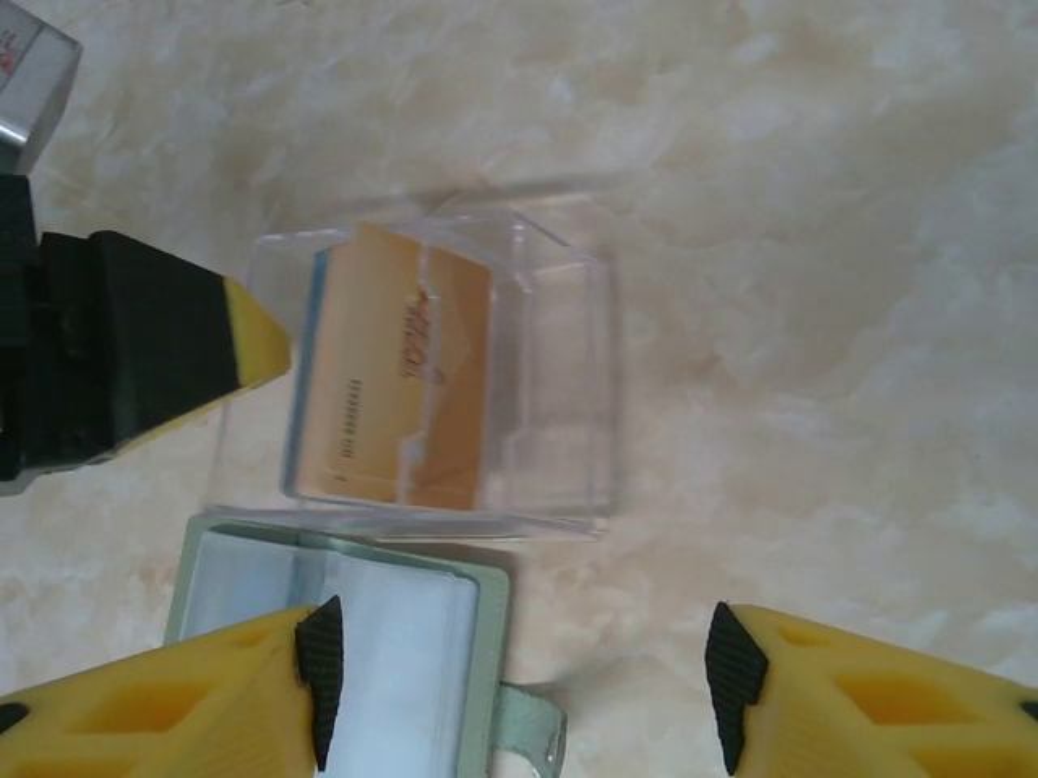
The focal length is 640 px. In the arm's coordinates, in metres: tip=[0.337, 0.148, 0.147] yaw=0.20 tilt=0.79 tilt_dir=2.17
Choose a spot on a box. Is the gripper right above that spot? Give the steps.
Box: at (560, 389)
Going straight down, the gripper lands at: (669, 597)
Gap right in the image ≈ -0.036 m
Gap up in the image ≈ 0.077 m
Image right, in the arm's axes = (cos(yaw), sin(yaw)) = (cos(0.20), sin(0.20)) = (0.980, 0.199)
Image up, in the arm's axes = (-sin(yaw), cos(yaw)) = (-0.199, 0.980)
Move = gap right · image right + gap up · image up = -0.036 · (0.980, 0.199) + 0.077 · (-0.199, 0.980) = (-0.051, 0.068) m
New position = tip + move = (0.337, 0.148) + (-0.051, 0.068) = (0.286, 0.216) m
Distance to move = √((-0.051)² + 0.068²) = 0.085 m
Lined up (within 0.02 m)? 0.085 ≥ 0.02, so no
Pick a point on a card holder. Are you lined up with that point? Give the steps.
Card holder: at (406, 624)
Going straight down, the gripper lands at: (669, 597)
Gap right in the image ≈ -0.095 m
Gap up in the image ≈ -0.010 m
Image right, in the arm's axes = (cos(yaw), sin(yaw)) = (cos(0.20), sin(0.20)) = (0.980, 0.199)
Image up, in the arm's axes = (-sin(yaw), cos(yaw)) = (-0.199, 0.980)
Move = gap right · image right + gap up · image up = -0.095 · (0.980, 0.199) + (-0.010) · (-0.199, 0.980) = (-0.091, -0.029) m
New position = tip + move = (0.337, 0.148) + (-0.091, -0.029) = (0.246, 0.119) m
Distance to move = √((-0.091)² + (-0.029)²) = 0.096 m
Lined up (within 0.02 m)? 0.096 ≥ 0.02, so no
